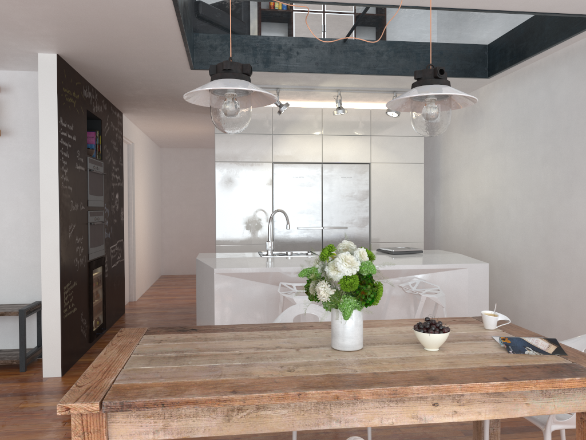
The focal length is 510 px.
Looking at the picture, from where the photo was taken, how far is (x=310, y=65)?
176 inches

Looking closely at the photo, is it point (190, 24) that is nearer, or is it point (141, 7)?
point (141, 7)

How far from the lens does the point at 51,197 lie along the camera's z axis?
3.93 meters

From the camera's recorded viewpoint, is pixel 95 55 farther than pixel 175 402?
Yes

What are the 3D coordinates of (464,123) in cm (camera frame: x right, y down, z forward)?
(183, -103, 543)

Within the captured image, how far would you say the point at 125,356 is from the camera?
199cm

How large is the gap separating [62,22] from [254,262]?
2.11 metres

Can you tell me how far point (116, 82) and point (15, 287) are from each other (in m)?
2.07

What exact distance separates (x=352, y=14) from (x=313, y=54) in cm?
61

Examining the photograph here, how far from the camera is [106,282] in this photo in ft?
17.8

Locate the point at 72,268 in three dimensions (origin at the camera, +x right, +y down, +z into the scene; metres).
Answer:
(-1.85, 0.41, 4.26)

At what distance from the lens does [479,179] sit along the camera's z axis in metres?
5.12

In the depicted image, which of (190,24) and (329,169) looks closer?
(190,24)

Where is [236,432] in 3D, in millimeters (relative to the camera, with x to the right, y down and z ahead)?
(-181, 677, 1617)

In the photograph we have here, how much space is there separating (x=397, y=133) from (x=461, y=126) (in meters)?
0.71

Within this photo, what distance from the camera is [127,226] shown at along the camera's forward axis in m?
7.09

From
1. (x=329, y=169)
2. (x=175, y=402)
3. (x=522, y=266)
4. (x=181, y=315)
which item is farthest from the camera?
(x=181, y=315)

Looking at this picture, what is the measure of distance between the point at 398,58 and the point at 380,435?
3.18 m

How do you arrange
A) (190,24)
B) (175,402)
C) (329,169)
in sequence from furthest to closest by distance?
(329,169)
(190,24)
(175,402)

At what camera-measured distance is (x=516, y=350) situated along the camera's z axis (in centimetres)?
202

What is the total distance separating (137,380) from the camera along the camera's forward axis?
1.70m

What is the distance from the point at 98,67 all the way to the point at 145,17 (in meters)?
1.32

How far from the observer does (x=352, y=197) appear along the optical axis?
5798mm
